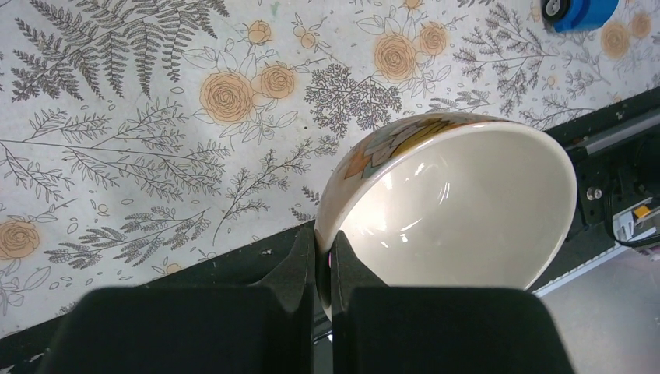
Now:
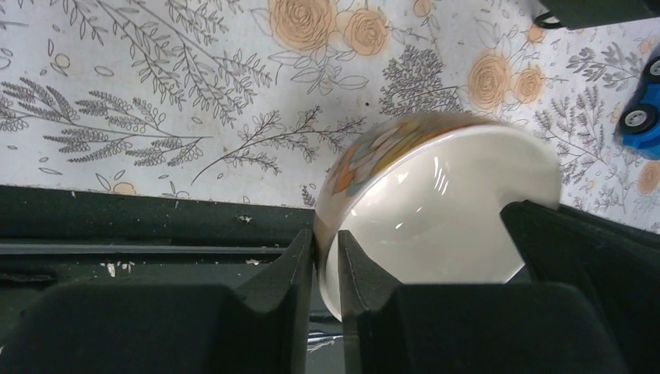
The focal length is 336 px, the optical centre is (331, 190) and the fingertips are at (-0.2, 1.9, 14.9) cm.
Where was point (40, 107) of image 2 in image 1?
[103, 241]
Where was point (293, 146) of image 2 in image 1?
[268, 185]
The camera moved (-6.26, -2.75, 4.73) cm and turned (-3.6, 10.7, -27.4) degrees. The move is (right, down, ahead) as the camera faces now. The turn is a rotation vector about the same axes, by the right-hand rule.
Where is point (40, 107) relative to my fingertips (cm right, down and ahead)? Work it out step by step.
Match in image 1: (103, 241)
Lens distortion: small
Without the rotation = (103, 241) rotated by (3.6, -10.7, 27.4) degrees = (6, 81)
Parallax in x = 6 - 40 = -34 px
Pixels from centre = 6 - 331 = -325 px
Depth = (focal length * move right - pixels from centre * move ahead) / parallax = (336 * (-6.26) - (-325) * 4.73) / (-34) = (-2103.36 - (-1537.25)) / (-34) = -566.11 / (-34) = 16.7 cm
Right of the camera: about -14.7 cm
Down from the camera: about -4.3 cm
Offset = (right, down, depth) - fingertips = (-14.7, -4.3, 16.7) - (-0.2, 1.9, 14.9) = (-14.5, -6.2, 1.8) cm
Would closing now pinch that exact spot? no
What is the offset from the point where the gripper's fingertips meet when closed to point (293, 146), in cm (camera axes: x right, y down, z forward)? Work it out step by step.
Match in image 1: (268, 185)
Lens distortion: small
Without the rotation = (268, 185) rotated by (3.6, -10.7, 27.4) degrees = (217, 118)
Parallax in x = 217 - 293 = -76 px
Pixels from centre = 217 - 331 = -114 px
Depth = (focal length * move right - pixels from centre * move ahead) / parallax = (336 * (-6.26) - (-114) * 4.73) / (-76) = (-2103.36 - (-539.22)) / (-76) = -1564.14 / (-76) = 20.6 cm
Right of the camera = (x - centre x) * depth / focal length = (293 - 331) * 20.6 / 336 = -2.3 cm
Down from the camera = (y - centre y) * depth / focal length = (146 - 190) * 20.6 / 336 = -2.7 cm
Offset = (right, down, depth) - fingertips = (-2.3, -2.7, 20.6) - (-0.2, 1.9, 14.9) = (-2.1, -4.6, 5.7) cm
Would closing now pinch that exact spot? no
